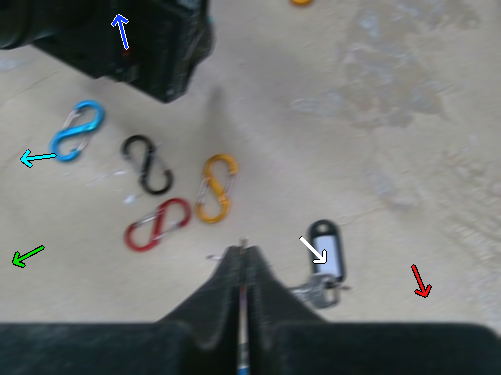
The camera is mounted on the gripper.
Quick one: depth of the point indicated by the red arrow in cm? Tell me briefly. About 26.9 cm from the camera.
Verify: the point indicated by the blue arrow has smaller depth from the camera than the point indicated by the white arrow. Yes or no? yes
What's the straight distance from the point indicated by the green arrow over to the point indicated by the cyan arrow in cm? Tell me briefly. approx 7.8 cm
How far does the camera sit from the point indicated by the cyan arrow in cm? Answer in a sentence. I'd say 29.6 cm.
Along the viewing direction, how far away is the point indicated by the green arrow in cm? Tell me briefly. About 27.6 cm.
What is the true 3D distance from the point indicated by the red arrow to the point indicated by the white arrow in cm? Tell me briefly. About 7.4 cm apart.
